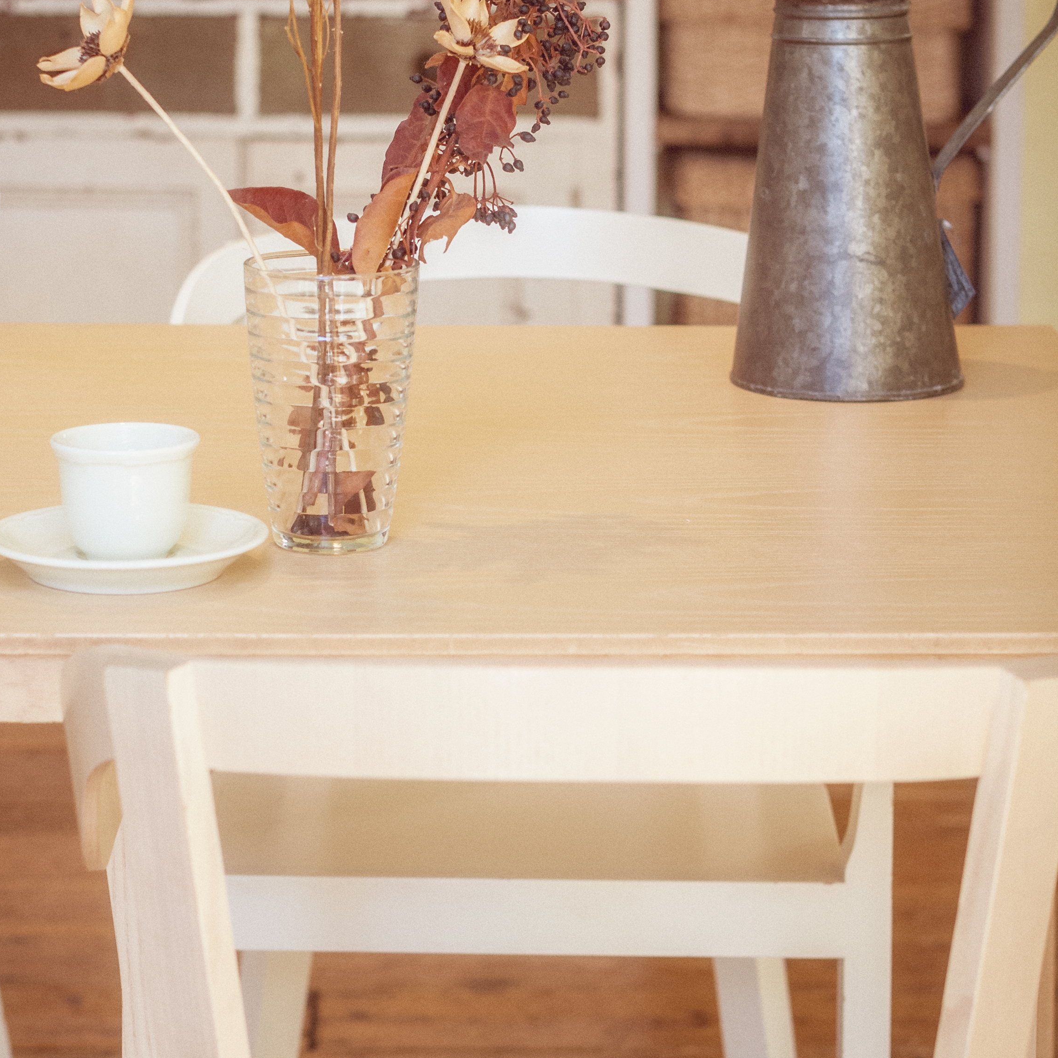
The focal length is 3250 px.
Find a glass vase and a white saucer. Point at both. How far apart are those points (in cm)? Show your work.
Glass vase: pixel (328, 399), depth ≈ 165.4 cm
White saucer: pixel (123, 577), depth ≈ 159.4 cm
Gap in the image plane ≈ 13.2 cm
Depth gap = 165.4 − 159.4 = 6.0 cm
Total distance = √(gap in the image plane² + depth gap²) = √(13.2² + 6.0²) = 14.5 cm
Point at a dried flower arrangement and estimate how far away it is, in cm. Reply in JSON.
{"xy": [414, 194], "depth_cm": 165.0}
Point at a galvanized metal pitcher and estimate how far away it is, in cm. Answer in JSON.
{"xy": [852, 177], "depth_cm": 197.5}
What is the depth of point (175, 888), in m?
1.305
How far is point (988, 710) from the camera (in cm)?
127.1
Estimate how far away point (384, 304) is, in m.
1.655
